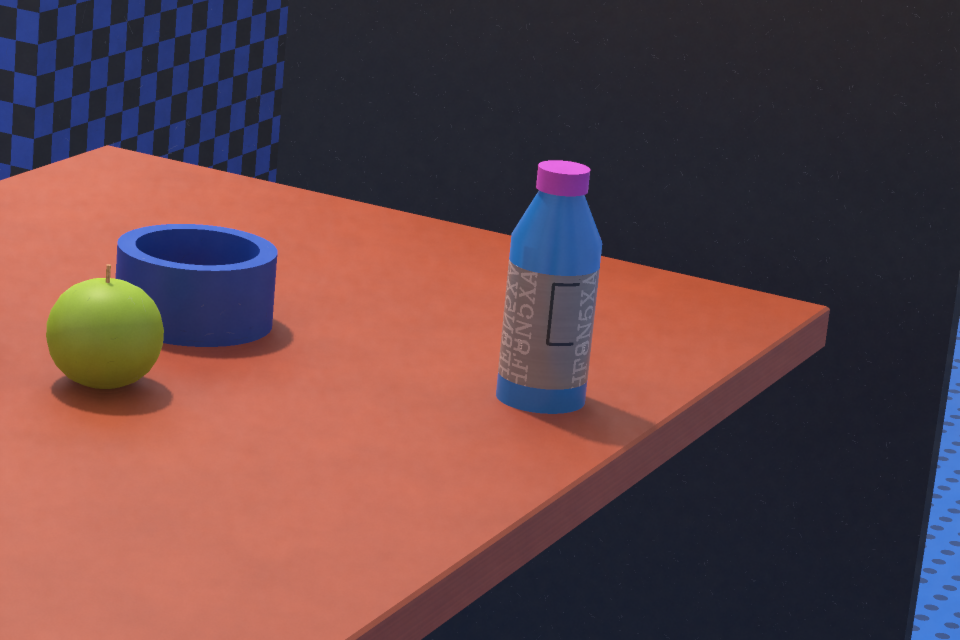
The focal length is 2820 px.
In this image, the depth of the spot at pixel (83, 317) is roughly 1.57 m.
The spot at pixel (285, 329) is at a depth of 1.74 m.
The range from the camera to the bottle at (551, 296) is 1.61 m.
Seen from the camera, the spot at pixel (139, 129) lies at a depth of 3.31 m.
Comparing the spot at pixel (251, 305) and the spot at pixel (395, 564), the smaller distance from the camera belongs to the spot at pixel (395, 564).
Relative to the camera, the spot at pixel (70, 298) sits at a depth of 1.58 m.
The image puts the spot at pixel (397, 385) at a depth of 1.66 m.
